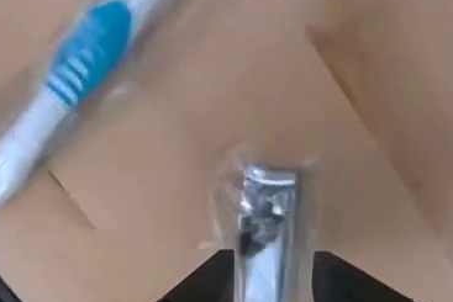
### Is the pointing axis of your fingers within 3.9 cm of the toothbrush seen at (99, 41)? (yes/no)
no

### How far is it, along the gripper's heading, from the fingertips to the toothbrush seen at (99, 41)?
roughly 0.011 m

